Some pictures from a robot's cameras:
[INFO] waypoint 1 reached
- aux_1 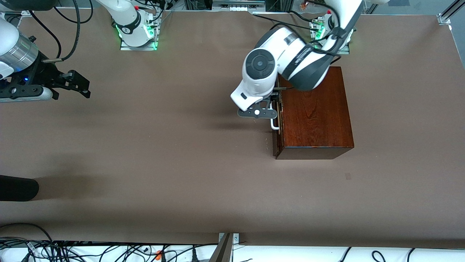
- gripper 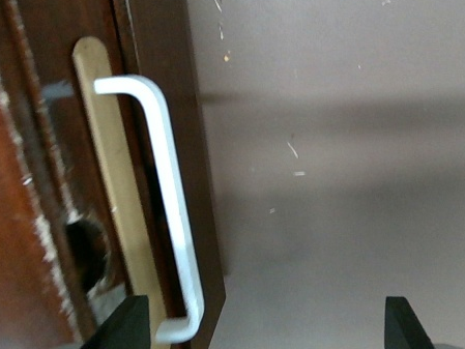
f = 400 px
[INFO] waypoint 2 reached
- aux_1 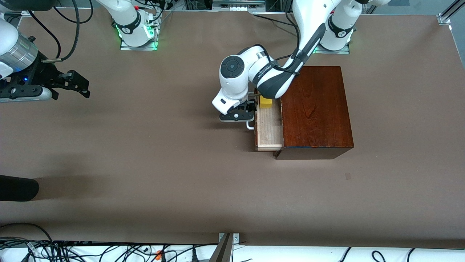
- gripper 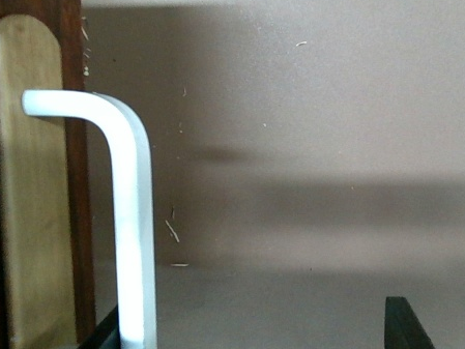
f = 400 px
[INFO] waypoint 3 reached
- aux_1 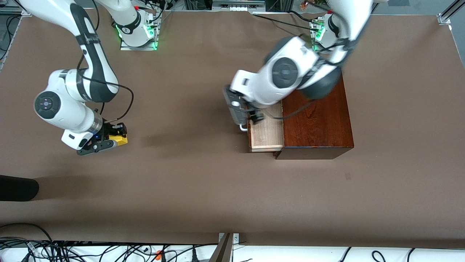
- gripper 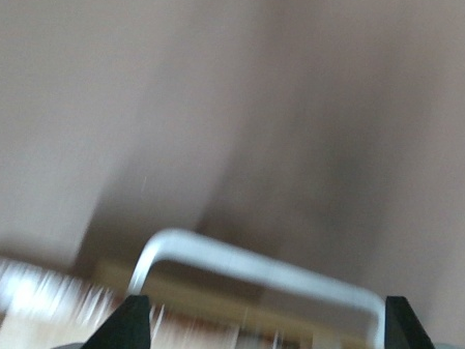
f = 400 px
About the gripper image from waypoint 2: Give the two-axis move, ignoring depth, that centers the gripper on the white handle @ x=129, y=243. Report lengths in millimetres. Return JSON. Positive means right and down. {"right_mm": -38, "down_mm": -40}
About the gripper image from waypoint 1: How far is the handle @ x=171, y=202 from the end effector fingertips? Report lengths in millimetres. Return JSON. {"result_mm": 91}
